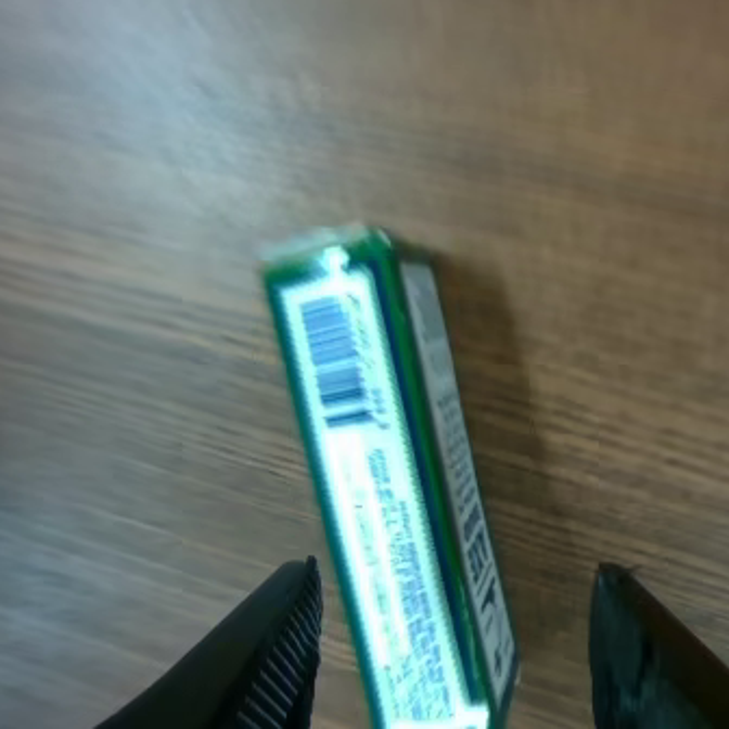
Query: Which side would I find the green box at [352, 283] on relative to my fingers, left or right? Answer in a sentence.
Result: To line up with the green box at [352, 283], the gripper must shift left.
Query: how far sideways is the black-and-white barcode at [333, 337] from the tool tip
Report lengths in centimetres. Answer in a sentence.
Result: Compared with the fingertips, the black-and-white barcode at [333, 337] sits off to the side by 2.1 cm to the left.
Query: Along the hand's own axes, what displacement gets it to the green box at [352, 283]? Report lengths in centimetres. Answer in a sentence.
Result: Using the gripper's own axes, the move from the fingertips to the green box at [352, 283] is 1.8 cm to the left, 2.9 cm up and 4.3 cm forward.
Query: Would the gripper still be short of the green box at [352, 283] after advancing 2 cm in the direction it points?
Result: yes
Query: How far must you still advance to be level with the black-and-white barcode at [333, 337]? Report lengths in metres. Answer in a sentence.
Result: Counting only the direction the gripper points, the black-and-white barcode at [333, 337] is ahead of the jaw tips by 0.041 m.
